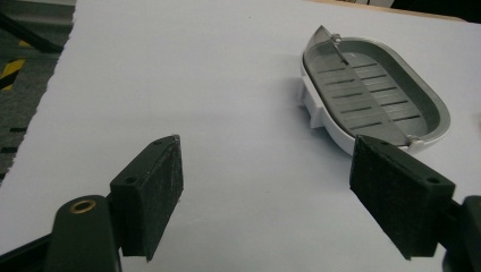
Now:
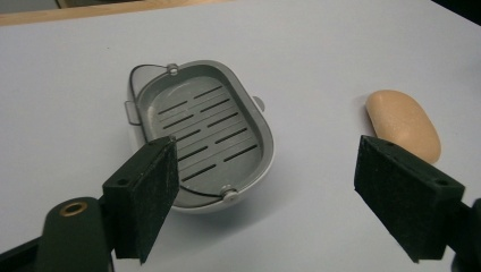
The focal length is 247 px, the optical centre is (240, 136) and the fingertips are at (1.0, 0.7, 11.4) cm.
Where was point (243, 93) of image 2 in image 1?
[409, 70]
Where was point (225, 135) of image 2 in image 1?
[387, 102]
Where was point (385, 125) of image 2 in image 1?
out of view
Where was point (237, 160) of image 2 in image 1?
[402, 123]
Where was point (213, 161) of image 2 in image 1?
[379, 119]
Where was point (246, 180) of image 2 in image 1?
[427, 136]
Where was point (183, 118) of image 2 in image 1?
[343, 80]
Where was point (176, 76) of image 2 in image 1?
[337, 46]
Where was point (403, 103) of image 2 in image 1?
out of view
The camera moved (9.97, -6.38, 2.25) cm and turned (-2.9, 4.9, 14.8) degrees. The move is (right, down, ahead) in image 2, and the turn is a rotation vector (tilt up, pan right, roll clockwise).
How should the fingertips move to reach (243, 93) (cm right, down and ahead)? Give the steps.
Same point in image 1: (409, 70)
Lens distortion: small
With the camera's turn undone = (409, 70) rotated by (2.9, -4.9, -14.8) degrees = (360, 23)
Disparity in x = 360 − 243 = 117 px
Pixels from centre = 360 − 240 = 120 px
Depth = (focal length × move right − pixels from centre × move ahead) ÷ disparity = (247 × 9.97 − 120 × 2.25) ÷ 117 = (2462.59 − 270) ÷ 117 = 2192.59 ÷ 117 = 18.7 cm
Right of the camera = (x − centre x) × depth ÷ focal length = (243 − 240) × 18.7 ÷ 247 = 0.2 cm
Down from the camera = (y − centre y) × depth ÷ focal length = (93 − 136) × 18.7 ÷ 247 = -3.3 cm
From the fingertips = (right, down, depth) − fingertips = (0.2, -3.3, 18.7) − (1.0, 0.7, 11.4) = (-0.8, -4.0, 7.3) cm
If I closed now, would that point be between the fingertips? no
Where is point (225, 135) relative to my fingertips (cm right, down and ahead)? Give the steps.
Same point in image 1: (387, 102)
Lens distortion: small
With the camera's turn undone = (387, 102) rotated by (2.9, -4.9, -14.8) degrees = (347, 58)
Disparity in x = 347 − 225 = 122 px
Pixels from centre = 347 − 240 = 107 px
Depth = (focal length × move right − pixels from centre × move ahead) ÷ disparity = (247 × 9.97 − 107 × 2.25) ÷ 122 = (2462.59 − 240.75) ÷ 122 = 2221.84 ÷ 122 = 18.2 cm
Right of the camera = (x − centre x) × depth ÷ focal length = (225 − 240) × 18.2 ÷ 247 = -1.1 cm
Down from the camera = (y − centre y) × depth ÷ focal length = (135 − 136) × 18.2 ÷ 247 = -0.1 cm
From the fingertips = (right, down, depth) − fingertips = (-1.1, -0.1, 18.2) − (1.0, 0.7, 11.4) = (-2.1, -0.8, 6.8) cm
If I closed now, would that point be between the fingertips? no
